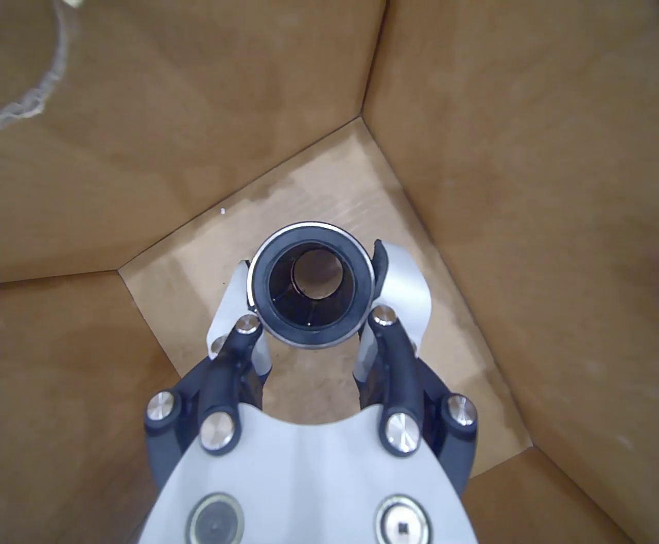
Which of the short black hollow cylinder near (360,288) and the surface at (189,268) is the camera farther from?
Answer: surface at (189,268)
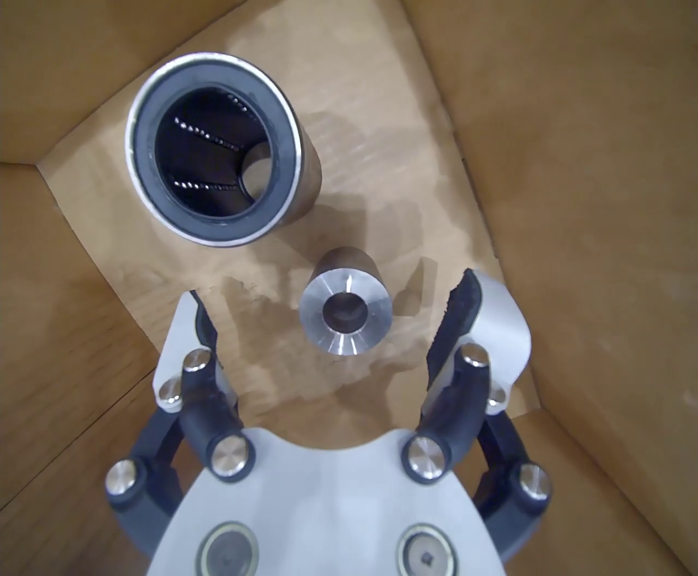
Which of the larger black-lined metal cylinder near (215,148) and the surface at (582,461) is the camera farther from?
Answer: surface at (582,461)
